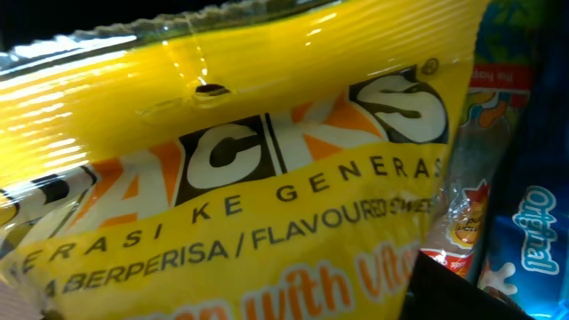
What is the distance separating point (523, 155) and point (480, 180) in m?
0.02

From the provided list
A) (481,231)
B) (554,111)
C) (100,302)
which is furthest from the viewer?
(481,231)

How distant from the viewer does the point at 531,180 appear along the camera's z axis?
0.314 ft

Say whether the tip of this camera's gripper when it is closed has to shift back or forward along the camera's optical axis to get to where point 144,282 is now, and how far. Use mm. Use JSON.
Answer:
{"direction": "back", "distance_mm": 37}

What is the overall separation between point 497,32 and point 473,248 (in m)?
0.08

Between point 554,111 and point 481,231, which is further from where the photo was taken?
point 481,231

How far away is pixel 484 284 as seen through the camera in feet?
0.38

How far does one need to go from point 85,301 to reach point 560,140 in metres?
0.13

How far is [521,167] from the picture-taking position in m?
0.10

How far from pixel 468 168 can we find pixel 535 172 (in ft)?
0.06

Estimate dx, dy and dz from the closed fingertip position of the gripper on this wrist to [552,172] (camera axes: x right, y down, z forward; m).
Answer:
(0.085, -0.031, -0.005)

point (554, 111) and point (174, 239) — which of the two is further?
point (554, 111)

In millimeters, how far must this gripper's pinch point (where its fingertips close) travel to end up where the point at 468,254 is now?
79

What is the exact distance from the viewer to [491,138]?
99 mm

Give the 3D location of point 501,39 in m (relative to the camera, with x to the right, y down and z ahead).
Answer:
(0.073, -0.040, 0.095)

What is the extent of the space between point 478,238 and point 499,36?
75mm

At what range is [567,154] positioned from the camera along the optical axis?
8.5cm

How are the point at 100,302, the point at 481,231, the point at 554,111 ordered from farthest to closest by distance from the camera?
the point at 481,231, the point at 554,111, the point at 100,302

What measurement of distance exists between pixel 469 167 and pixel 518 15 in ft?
0.17

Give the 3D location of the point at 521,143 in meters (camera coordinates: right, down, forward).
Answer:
(0.085, -0.005, 0.101)

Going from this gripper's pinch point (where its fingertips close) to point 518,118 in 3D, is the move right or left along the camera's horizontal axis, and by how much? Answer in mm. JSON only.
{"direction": "right", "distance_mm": 82}

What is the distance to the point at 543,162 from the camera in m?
0.09

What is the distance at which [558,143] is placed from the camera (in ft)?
0.29

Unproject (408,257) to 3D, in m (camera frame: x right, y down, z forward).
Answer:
(0.028, 0.022, 0.063)

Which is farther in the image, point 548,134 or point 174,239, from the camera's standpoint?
point 548,134

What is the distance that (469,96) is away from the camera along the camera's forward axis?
9.5 centimetres

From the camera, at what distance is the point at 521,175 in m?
0.10
